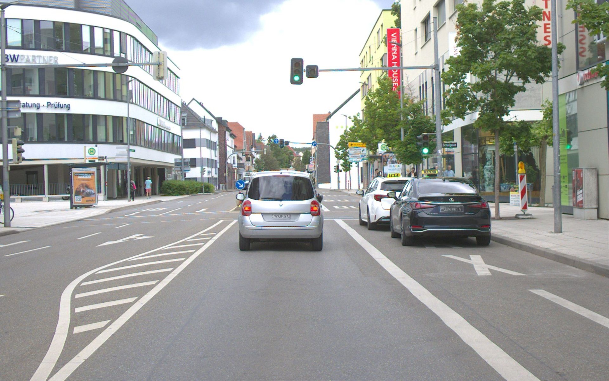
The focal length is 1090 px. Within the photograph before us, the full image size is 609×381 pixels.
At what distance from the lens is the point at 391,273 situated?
16.4 m

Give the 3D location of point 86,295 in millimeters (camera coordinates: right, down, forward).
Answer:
(-2632, 1315, 13226)

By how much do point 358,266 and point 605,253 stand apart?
14.5ft

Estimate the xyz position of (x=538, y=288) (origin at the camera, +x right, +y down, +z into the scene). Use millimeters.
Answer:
(3147, 1345, 14466)

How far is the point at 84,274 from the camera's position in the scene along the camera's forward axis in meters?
16.4

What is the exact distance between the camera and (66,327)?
1034cm

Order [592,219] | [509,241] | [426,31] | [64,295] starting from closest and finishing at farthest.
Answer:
1. [64,295]
2. [509,241]
3. [592,219]
4. [426,31]

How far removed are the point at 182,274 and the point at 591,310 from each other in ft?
20.5

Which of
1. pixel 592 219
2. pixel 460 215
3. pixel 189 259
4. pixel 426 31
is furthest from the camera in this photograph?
pixel 426 31

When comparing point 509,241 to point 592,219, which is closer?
point 509,241

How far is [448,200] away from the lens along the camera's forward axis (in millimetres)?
21829

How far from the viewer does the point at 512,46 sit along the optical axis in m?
30.5

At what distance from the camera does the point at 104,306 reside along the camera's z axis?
1199 centimetres

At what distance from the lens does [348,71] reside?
43310 mm

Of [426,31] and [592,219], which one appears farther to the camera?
[426,31]

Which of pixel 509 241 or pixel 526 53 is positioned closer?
pixel 509 241

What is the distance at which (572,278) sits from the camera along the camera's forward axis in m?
15.8

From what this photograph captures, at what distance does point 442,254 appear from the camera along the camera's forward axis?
2061 cm

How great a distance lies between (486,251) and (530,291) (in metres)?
7.32

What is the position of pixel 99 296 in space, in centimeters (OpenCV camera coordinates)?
(-242, 130, 1297)

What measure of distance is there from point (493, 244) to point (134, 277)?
9.84 metres

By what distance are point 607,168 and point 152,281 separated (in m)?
18.0

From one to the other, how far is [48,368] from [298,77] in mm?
35093
